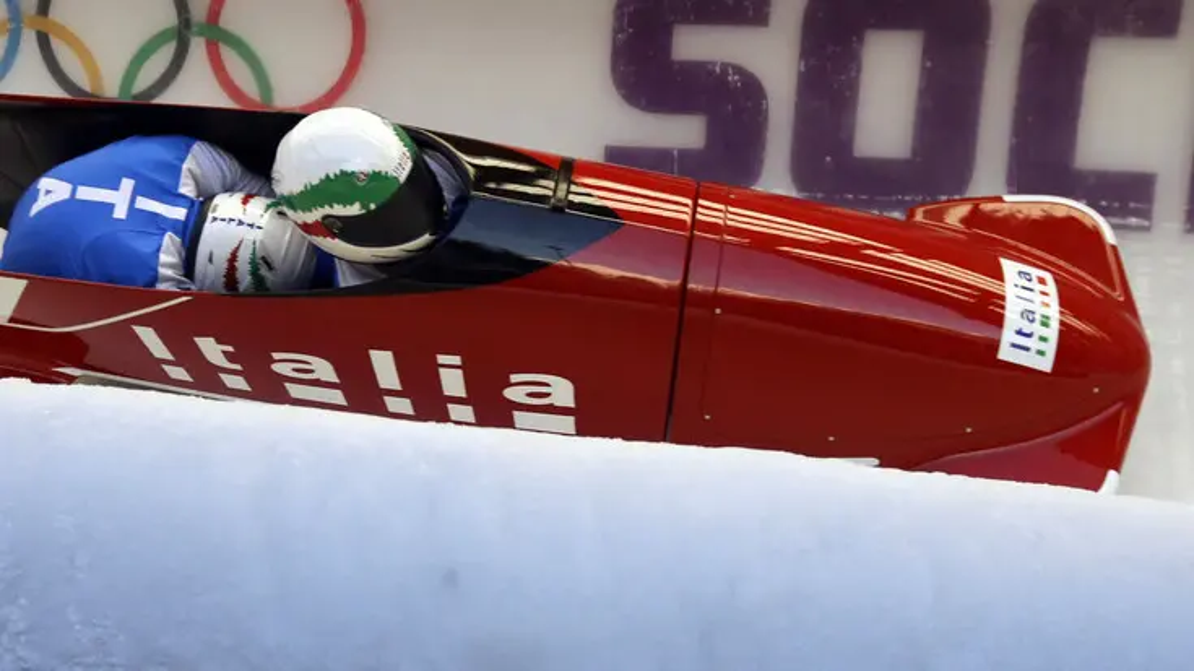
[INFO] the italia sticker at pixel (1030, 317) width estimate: 10 cm
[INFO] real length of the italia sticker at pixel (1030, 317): 18 cm
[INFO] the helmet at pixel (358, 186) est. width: 25 cm
